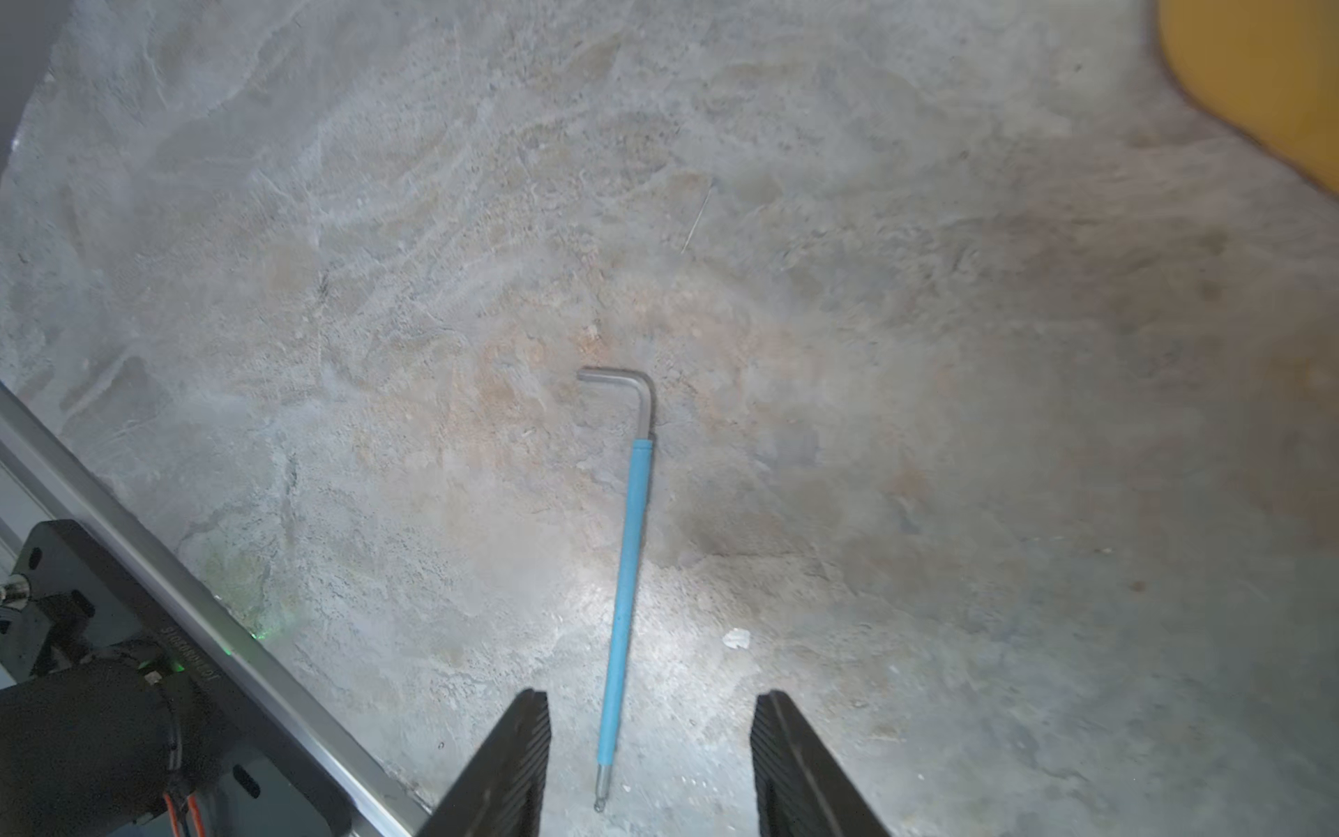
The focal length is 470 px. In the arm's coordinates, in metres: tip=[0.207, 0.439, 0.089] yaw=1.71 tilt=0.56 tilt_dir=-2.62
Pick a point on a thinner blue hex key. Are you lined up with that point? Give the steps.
Thinner blue hex key: at (607, 376)
Going straight down, the gripper lands at: (703, 600)
Offset right in the picture ≈ -0.036 m
Offset up in the picture ≈ 0.077 m
Picture right, in the arm's axes = (cos(yaw), sin(yaw)) = (cos(1.71), sin(1.71)) = (-0.139, 0.990)
Picture up, in the arm's axes = (-sin(yaw), cos(yaw)) = (-0.990, -0.139)
Move = offset right × picture right + offset up × picture up = -0.036 × (-0.139, 0.990) + 0.077 × (-0.990, -0.139) = (-0.071, -0.046) m
Goal = tip + move = (0.207, 0.439) + (-0.071, -0.046) = (0.136, 0.393) m
Distance to move = √((-0.071)² + (-0.046)²) = 0.085 m
Lined up (within 0.02 m)? 0.085 ≥ 0.02, so no
